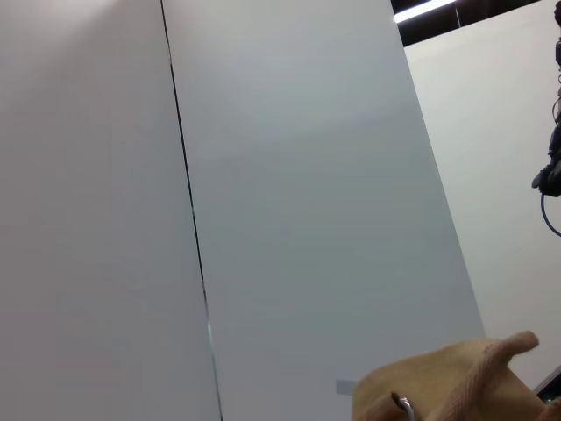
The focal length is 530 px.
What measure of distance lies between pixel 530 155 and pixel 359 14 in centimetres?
183.6

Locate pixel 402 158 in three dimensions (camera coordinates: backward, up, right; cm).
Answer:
(-82.7, 8.4, 19.8)

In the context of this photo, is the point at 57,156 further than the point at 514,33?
No

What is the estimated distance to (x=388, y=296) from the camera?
2.560 ft

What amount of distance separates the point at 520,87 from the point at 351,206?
7.070 ft

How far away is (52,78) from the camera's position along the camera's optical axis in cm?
68.1

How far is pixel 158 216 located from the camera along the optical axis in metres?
0.830

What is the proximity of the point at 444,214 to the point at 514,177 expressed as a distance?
1.861 m

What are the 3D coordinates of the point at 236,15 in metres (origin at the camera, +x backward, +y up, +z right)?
(-1.014, 0.373, -0.072)

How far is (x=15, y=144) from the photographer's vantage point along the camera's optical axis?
0.587 metres

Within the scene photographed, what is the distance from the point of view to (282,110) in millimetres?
926

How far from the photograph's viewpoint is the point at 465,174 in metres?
2.532

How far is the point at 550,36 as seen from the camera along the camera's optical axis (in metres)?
2.676

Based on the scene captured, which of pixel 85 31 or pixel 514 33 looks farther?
pixel 514 33

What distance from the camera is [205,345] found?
851mm

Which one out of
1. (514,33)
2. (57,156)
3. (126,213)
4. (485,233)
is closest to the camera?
(57,156)

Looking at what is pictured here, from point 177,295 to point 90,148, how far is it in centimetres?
25.4

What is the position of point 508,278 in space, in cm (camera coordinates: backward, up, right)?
(-231.3, -28.2, 100.5)

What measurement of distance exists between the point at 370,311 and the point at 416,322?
6.7 centimetres

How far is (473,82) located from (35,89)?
8.246 feet

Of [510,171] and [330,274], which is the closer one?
[330,274]

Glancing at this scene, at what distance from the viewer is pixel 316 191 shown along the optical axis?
86.5cm

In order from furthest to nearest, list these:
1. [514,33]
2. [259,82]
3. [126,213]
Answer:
[514,33], [259,82], [126,213]
